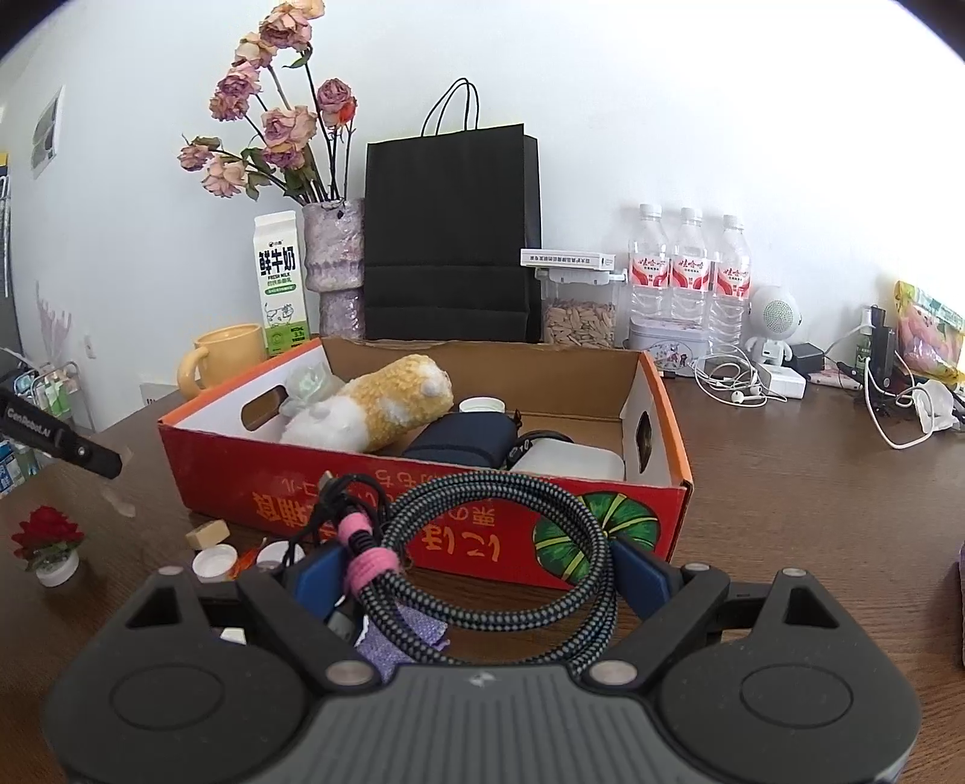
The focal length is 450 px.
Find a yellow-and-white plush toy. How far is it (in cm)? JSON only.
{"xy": [390, 401], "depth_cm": 31.7}
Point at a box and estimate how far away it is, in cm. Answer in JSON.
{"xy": [604, 398], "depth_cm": 40.1}
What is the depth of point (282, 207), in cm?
73.8
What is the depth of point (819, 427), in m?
0.40
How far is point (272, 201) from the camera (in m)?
0.74
